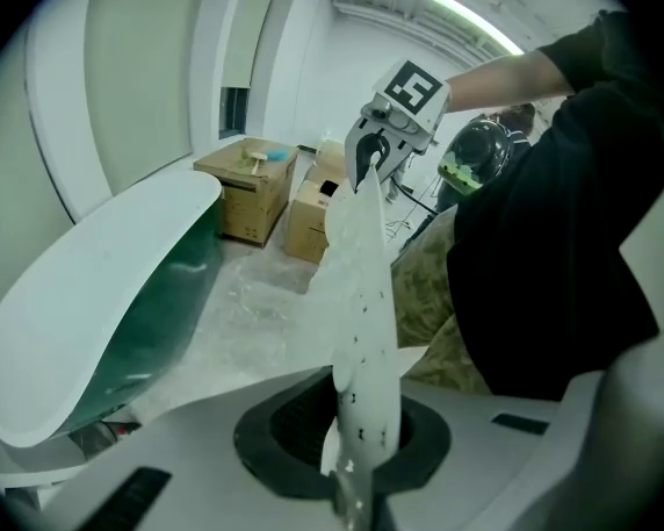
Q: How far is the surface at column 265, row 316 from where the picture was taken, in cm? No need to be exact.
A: 92cm.
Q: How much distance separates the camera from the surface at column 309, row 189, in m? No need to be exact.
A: 1.04m.
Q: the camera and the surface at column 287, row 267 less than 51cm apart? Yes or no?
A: No.
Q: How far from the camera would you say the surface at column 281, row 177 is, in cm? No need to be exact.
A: 104cm.
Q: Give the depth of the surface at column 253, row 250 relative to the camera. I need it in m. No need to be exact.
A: 1.21m.
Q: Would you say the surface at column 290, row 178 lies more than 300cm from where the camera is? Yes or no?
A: No.
